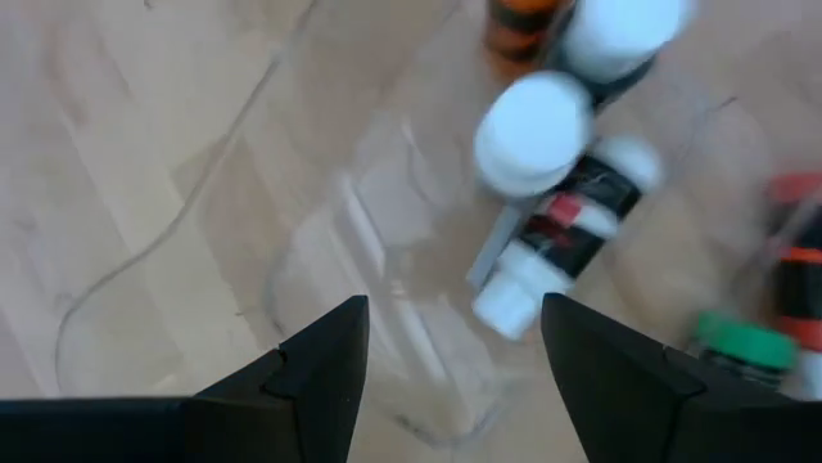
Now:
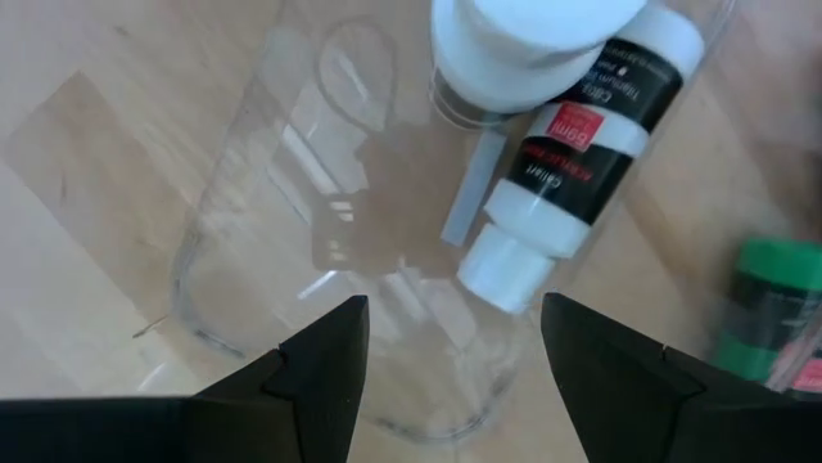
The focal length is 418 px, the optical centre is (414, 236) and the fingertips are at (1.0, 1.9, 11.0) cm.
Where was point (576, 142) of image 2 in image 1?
[562, 220]
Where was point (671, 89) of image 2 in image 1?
[631, 196]
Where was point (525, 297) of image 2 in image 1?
[522, 329]
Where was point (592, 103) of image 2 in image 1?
[576, 198]
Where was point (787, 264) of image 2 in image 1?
[734, 336]
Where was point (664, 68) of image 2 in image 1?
[627, 182]
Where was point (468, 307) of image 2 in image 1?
[481, 336]
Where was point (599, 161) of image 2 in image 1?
[580, 236]
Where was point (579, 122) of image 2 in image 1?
[566, 209]
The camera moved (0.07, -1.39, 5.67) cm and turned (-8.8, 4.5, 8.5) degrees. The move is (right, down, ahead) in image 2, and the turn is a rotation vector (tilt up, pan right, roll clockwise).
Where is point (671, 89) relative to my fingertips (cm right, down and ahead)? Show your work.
Same point in image 1: (631, 196)
Lens distortion: small
Without the rotation = (631, 196) rotated by (8.8, -4.5, -8.5) degrees = (584, 103)
Parallax in x = 584 − 671 = -87 px
Pixels from centre = 584 − 414 = 170 px
Depth = (focal length × move right − pixels from centre × move ahead) / parallax = (418 × 0.07 − 170 × 5.67) / (-87) = (29.26 − 963.9) / (-87) = -934.64 / (-87) = 10.7 cm
Right of the camera = (x − centre x) × depth / focal length = (671 − 414) × 10.7 / 418 = 6.6 cm
Down from the camera = (y − centre y) × depth / focal length = (89 − 236) × 10.7 / 418 = -3.8 cm
Offset = (right, down, depth) − fingertips = (6.6, -3.8, 10.7) − (1.0, 1.9, 11.0) = (5.6, -5.7, -0.3) cm
Between the fingers? no
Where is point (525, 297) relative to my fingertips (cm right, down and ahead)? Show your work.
Same point in image 1: (522, 329)
Lens distortion: small
Without the rotation = (522, 329) rotated by (8.8, -4.5, -8.5) degrees = (493, 249)
Parallax in y = 249 − 297 = -48 px
Pixels from centre = 249 − 236 = 13 px
Depth = (focal length × move down − pixels from centre × move ahead) / parallax = (418 × (-1.39) − 13 × 5.67) / (-48) = (-581.02 − 73.71) / (-48) = -654.73 / (-48) = 13.6 cm
Right of the camera = (x − centre x) × depth / focal length = (525 − 414) × 13.6 / 418 = 3.6 cm
Down from the camera = (y − centre y) × depth / focal length = (297 − 236) × 13.6 / 418 = 2.0 cm
Offset = (right, down, depth) − fingertips = (3.6, 2.0, 13.6) − (1.0, 1.9, 11.0) = (2.6, 0.1, 2.6) cm
Between the fingers? no
